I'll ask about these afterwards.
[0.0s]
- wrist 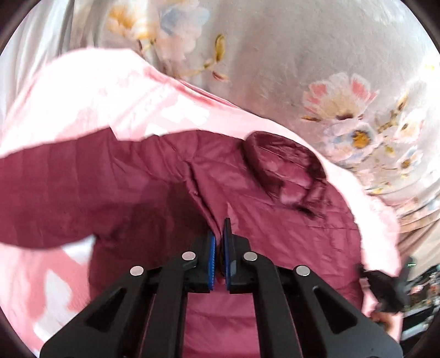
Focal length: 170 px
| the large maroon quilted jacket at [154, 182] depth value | 8.7 inches |
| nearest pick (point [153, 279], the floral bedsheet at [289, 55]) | point [153, 279] |
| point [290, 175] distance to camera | 13.6 inches |
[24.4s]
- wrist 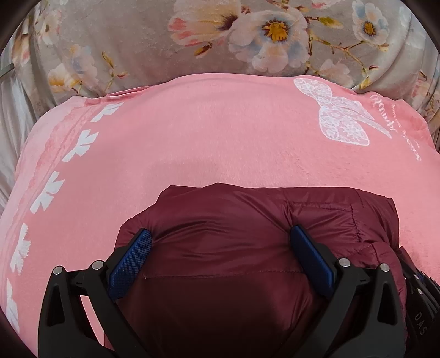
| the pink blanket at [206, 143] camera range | 9.6 inches |
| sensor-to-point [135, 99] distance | 15.8 inches |
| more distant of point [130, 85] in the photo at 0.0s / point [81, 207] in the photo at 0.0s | point [130, 85] in the photo at 0.0s |
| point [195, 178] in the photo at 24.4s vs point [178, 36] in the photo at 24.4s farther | point [178, 36] in the photo at 24.4s |
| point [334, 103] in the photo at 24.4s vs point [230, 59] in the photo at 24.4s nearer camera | point [334, 103] in the photo at 24.4s |
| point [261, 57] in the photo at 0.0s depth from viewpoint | 11.3 inches |
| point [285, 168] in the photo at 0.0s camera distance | 13.8 inches |
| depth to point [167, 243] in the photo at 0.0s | 7.0 inches |
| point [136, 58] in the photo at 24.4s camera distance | 13.4 inches |
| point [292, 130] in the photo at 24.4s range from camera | 9.5 inches |
